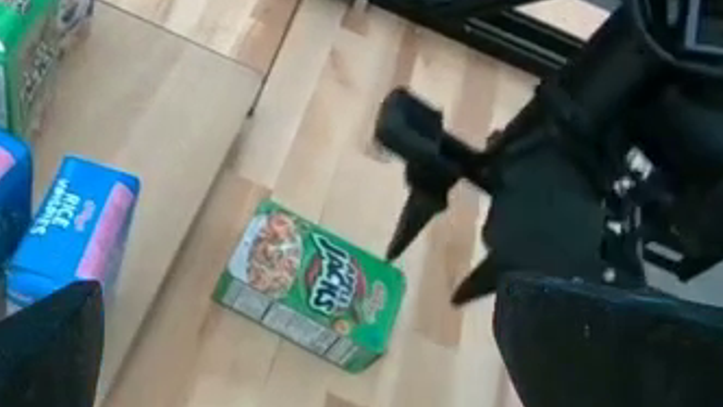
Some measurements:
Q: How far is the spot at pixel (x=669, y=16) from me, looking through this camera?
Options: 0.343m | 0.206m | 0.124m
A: 0.343m
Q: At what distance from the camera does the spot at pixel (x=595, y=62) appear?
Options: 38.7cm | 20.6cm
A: 38.7cm
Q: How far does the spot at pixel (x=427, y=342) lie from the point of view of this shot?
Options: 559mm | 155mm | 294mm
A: 559mm
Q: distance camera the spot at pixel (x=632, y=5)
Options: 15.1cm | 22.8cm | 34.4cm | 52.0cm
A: 34.4cm
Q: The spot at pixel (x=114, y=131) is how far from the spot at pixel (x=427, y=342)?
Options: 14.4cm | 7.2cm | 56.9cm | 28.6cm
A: 28.6cm
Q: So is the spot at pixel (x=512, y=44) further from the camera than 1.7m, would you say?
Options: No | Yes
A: No
